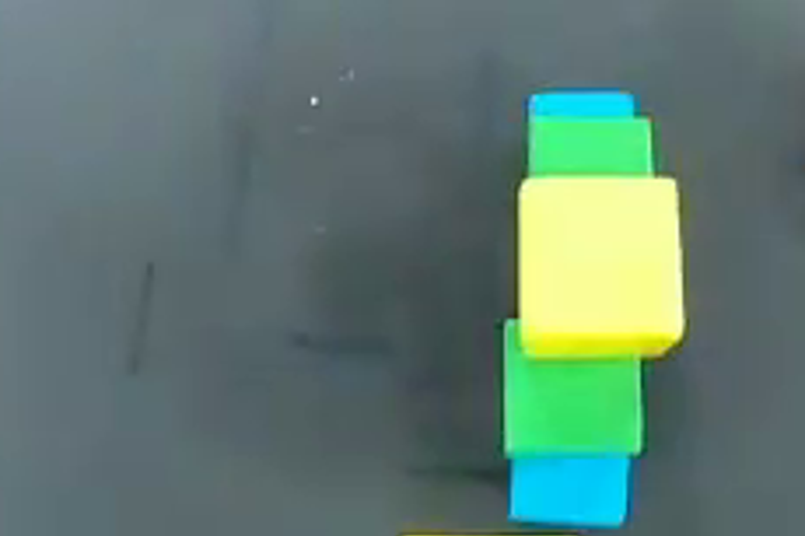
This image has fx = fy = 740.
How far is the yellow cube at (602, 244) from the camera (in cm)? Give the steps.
Actual span ≈ 3.4 cm
Endpoints: (602, 176), (602, 355)
Apparent span = 355 − 176 = 179 px
Depth = focal length × actual span ÷ apparent span = 740 × 3.4 ÷ 179 = 14.1 cm
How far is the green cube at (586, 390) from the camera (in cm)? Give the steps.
Actual span ≈ 2.9 cm
Endpoints: (505, 390), (638, 390)
Apparent span = 638 − 505 = 133 px
Depth = focal length × actual span ÷ apparent span = 740 × 2.9 ÷ 133 = 16.1 cm
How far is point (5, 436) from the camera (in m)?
0.24
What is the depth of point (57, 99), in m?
0.26
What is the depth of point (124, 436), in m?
0.23
